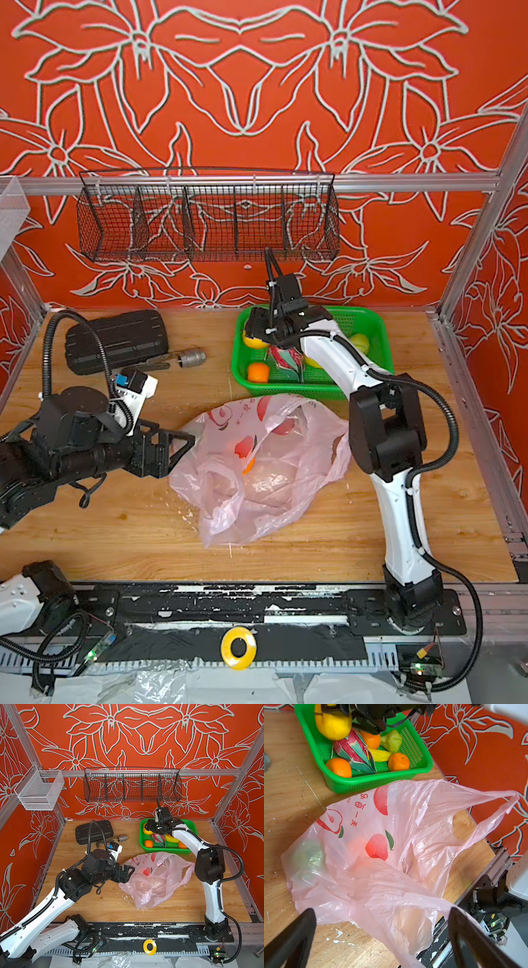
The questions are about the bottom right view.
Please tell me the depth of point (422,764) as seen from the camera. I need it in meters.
0.525

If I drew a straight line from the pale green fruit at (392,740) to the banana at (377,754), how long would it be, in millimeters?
79

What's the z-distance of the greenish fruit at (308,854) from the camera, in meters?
0.236

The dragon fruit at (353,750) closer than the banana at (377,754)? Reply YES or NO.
YES.

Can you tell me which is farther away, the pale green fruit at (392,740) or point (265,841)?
pale green fruit at (392,740)

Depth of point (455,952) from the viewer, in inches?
3.6

